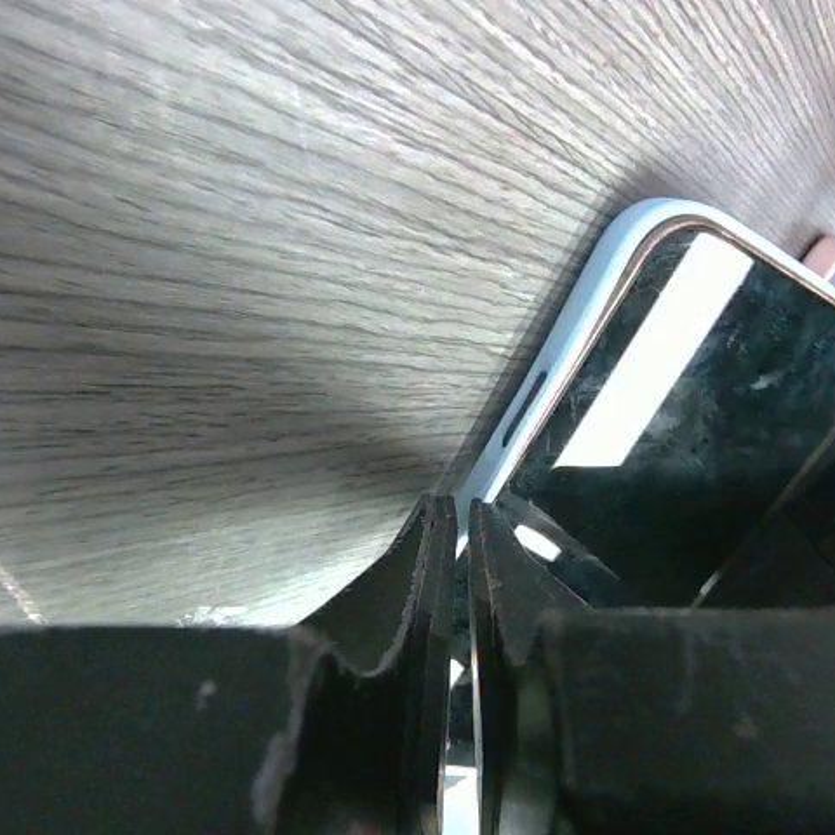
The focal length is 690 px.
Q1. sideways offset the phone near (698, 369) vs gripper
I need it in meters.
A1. I'd say 0.059 m to the right.

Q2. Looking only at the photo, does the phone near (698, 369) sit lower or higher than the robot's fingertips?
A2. In the photo, the phone near (698, 369) appears higher than the robot's fingertips.

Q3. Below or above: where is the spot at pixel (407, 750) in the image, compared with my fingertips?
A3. In the image, the spot at pixel (407, 750) is below the fingertips.

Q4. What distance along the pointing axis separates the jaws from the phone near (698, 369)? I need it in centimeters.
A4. Around 3.6 cm forward.

